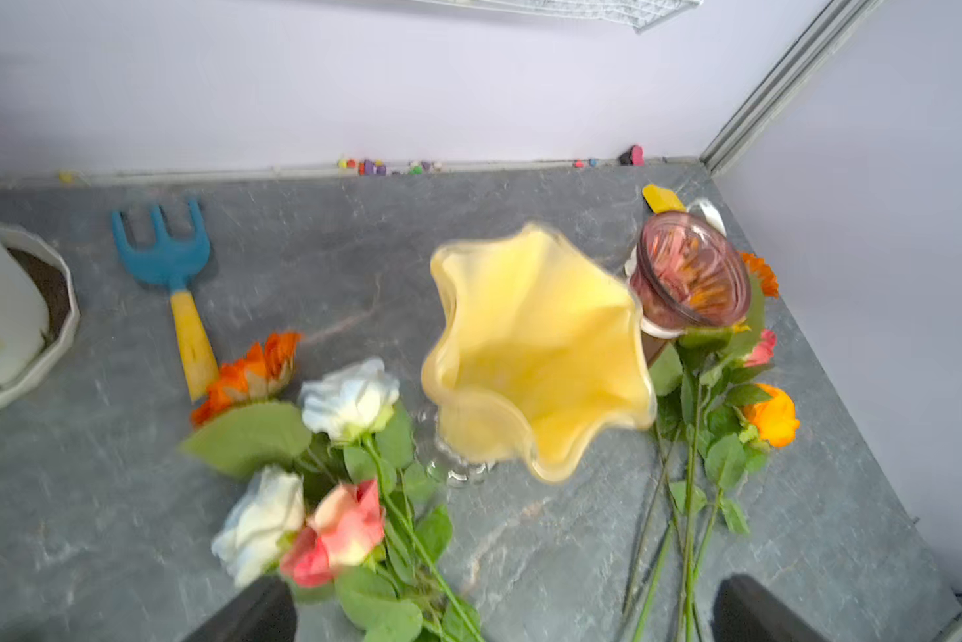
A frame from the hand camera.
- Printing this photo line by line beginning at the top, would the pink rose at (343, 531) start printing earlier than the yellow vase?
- No
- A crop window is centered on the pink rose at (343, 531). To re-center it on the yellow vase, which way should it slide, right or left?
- Right
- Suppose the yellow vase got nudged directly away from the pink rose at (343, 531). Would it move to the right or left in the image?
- Right
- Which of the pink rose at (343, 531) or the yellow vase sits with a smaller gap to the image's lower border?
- The pink rose
